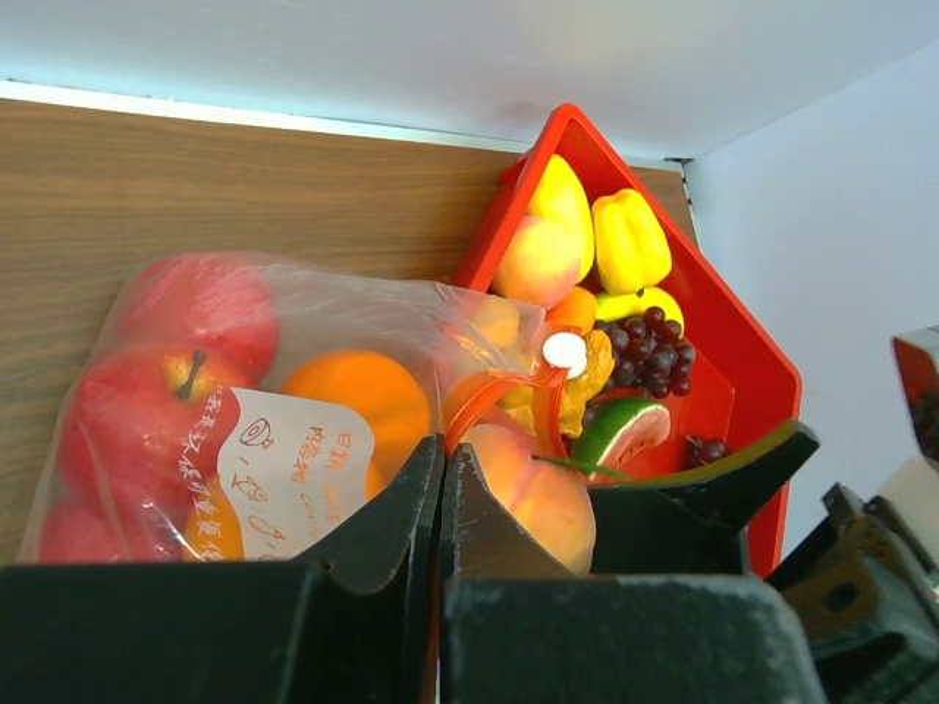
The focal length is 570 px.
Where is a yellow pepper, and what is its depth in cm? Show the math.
Position in the image: (634, 257)
Endpoints: (616, 194), (641, 288)
Span in the image = √((641 − 616)² + (288 − 194)²) = 97 px
Physical span ≈ 8.6 cm
Distance = focal length × physical span / span in the image = 570 × 8.6 / 97 = 50.5 cm
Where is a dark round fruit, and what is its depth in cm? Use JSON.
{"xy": [653, 316], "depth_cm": 53.5}
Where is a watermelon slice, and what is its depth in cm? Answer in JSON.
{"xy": [627, 426], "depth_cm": 50.3}
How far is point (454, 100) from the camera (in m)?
0.47
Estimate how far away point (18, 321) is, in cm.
29.5
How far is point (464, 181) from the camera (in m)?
0.50
